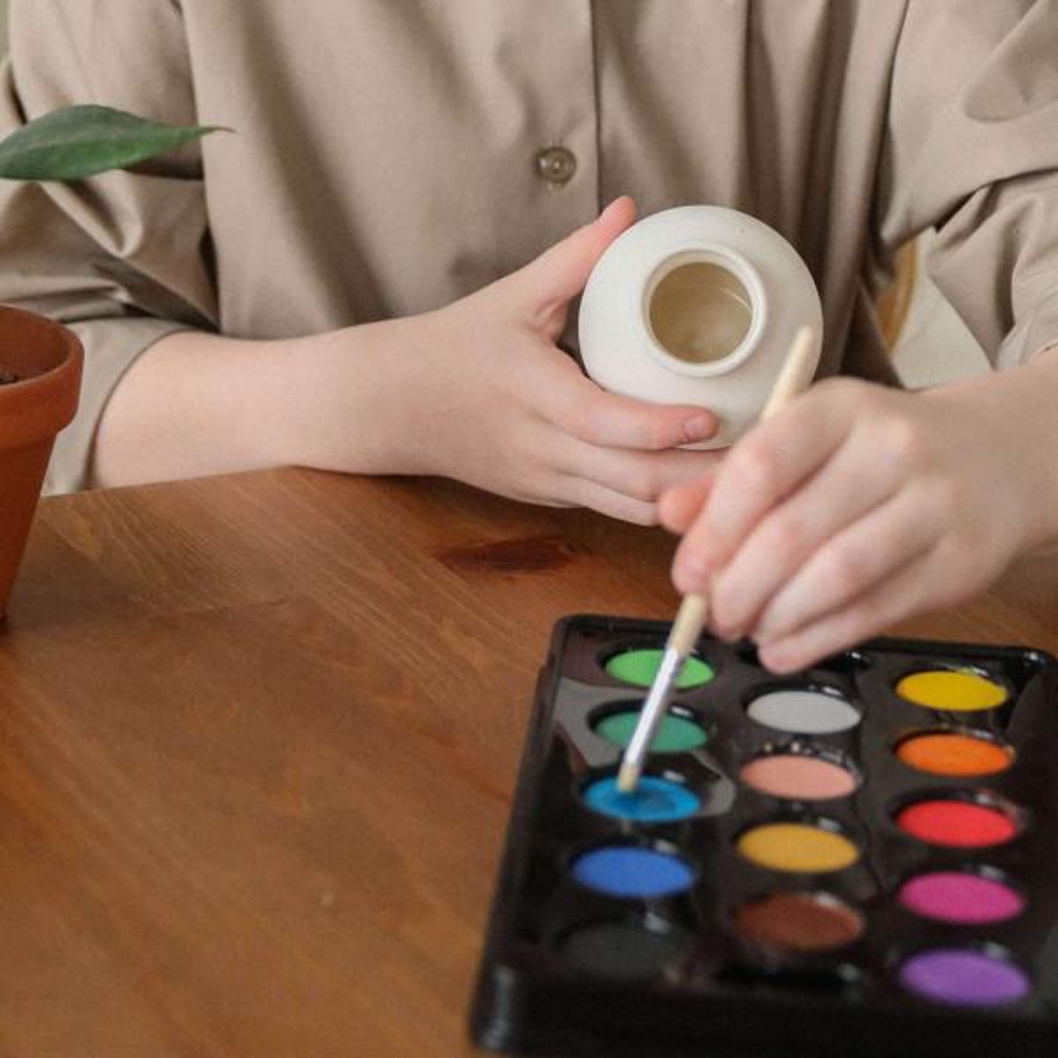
The camera is separated from the spot at pixel (x=857, y=189) by 128.0 centimetres.
The camera is separated from the paintbrush by 81.5 centimetres.
The camera is separated from the spot at pixel (x=552, y=159) by 122.0 centimetres.
The camera is separated from the spot at pixel (x=256, y=849) by 81.9 centimetres.
The camera is separated from the white ceramic vase by 96.8 centimetres.
The camera is separated from the spot at pixel (x=988, y=191) by 118.5 centimetres.
